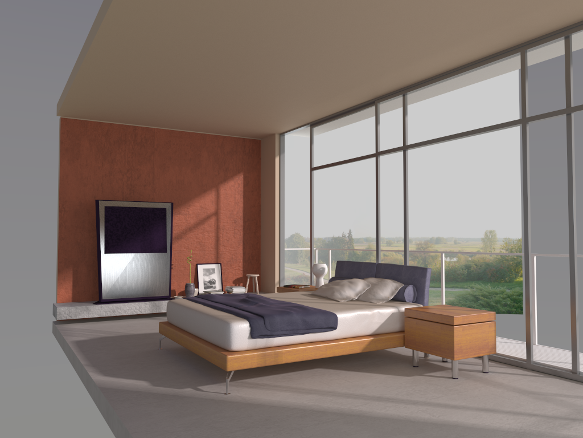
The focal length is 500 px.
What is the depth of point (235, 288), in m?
8.836
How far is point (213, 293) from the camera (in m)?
8.646
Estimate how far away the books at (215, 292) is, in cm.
866.3
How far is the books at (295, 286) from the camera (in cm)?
721.1
